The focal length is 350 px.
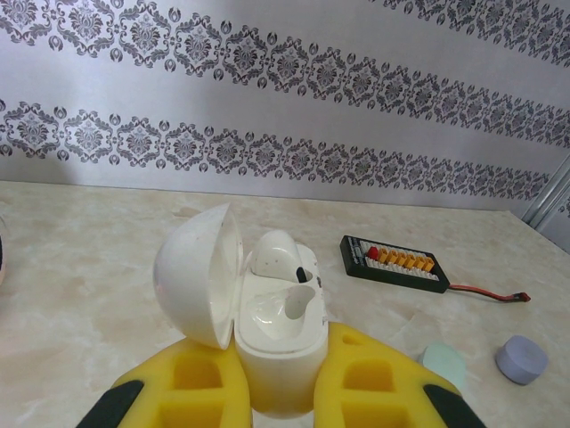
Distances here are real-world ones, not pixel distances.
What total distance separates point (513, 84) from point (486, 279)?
1.129ft

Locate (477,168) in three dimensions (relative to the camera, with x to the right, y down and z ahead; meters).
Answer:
(0.397, -0.098, 0.695)

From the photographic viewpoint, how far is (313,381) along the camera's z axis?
2.78 inches

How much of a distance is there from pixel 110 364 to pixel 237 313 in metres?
0.26

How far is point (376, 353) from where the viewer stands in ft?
0.23

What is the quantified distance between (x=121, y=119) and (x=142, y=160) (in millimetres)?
62

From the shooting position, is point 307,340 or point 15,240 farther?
point 15,240

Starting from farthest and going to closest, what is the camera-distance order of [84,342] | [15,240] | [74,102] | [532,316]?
[532,316] > [74,102] > [15,240] > [84,342]

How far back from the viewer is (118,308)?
0.33 m

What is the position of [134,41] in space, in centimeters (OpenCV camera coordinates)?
(-16.6, -20.2, 39.9)

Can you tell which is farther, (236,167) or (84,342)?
(236,167)

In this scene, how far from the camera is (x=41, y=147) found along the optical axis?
433 mm

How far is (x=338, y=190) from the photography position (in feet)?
2.03

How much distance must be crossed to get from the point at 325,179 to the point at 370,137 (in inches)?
3.92

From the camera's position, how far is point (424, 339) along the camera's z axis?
1.305ft

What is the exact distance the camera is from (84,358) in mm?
283

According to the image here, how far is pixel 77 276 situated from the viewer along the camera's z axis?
34.7 centimetres
